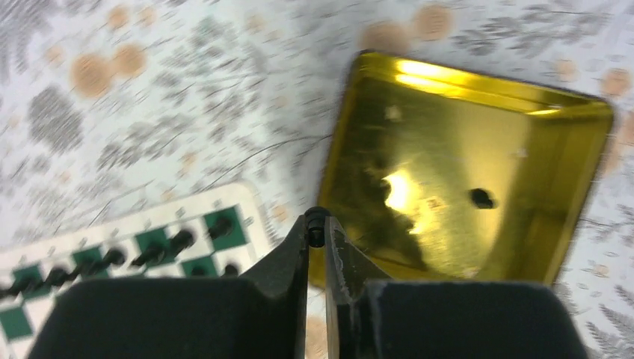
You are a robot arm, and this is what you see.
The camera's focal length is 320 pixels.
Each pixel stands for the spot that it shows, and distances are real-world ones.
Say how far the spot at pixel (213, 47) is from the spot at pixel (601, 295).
It's about 0.383 meters.
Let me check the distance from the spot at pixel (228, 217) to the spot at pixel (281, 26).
approx 0.170 meters
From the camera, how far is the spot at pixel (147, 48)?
Maybe 0.283 meters.
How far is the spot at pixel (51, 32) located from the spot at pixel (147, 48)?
Looks like 0.095 meters.
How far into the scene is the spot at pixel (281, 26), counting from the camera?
Its depth is about 0.266 meters.
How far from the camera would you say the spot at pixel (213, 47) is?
I'd say 0.275 meters.
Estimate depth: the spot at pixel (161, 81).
0.285 meters.
